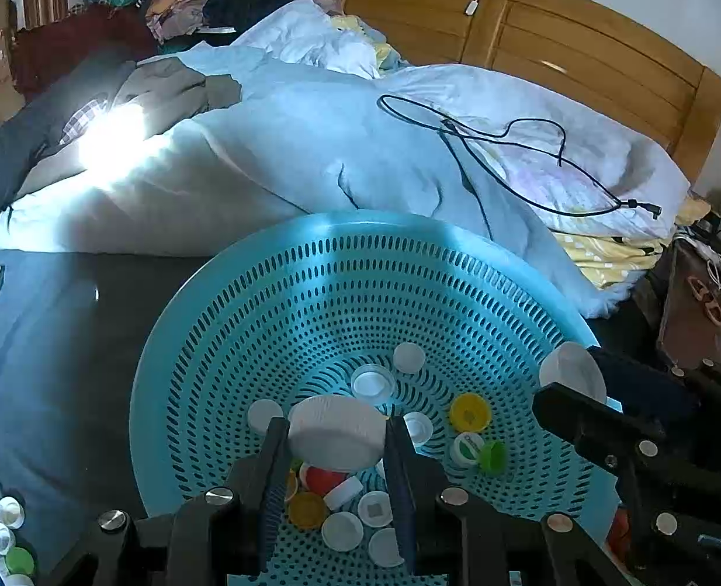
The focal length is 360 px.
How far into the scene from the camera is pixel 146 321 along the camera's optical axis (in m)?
0.35

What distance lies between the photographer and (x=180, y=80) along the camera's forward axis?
62.8cm

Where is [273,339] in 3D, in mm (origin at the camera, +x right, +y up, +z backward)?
(-80, -42, -323)

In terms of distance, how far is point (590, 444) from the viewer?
8.8 cm

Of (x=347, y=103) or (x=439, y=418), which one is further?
(x=347, y=103)

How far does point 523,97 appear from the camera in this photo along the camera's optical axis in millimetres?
655

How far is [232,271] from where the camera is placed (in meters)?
0.28

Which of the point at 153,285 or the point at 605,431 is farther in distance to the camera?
the point at 153,285

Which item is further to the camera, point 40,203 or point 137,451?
point 40,203

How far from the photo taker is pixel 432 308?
1.207 feet

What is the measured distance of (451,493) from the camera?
0.07 m

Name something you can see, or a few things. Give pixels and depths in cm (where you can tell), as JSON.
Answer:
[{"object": "wooden bedside table", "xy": [702, 321]}, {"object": "black cable", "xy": [507, 142]}, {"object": "teal perforated basket", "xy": [274, 306], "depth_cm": 31.9}, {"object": "large white lid", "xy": [335, 432], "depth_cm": 9.8}, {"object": "rumpled duvet", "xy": [332, 166], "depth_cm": 40.2}]

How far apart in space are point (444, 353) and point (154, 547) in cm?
33.5

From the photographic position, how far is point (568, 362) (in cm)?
11.5

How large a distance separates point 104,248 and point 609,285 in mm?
723

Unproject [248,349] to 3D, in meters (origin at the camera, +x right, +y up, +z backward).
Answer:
(-0.099, -0.049, -0.302)

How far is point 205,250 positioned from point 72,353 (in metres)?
0.21

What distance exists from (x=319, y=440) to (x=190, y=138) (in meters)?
0.56
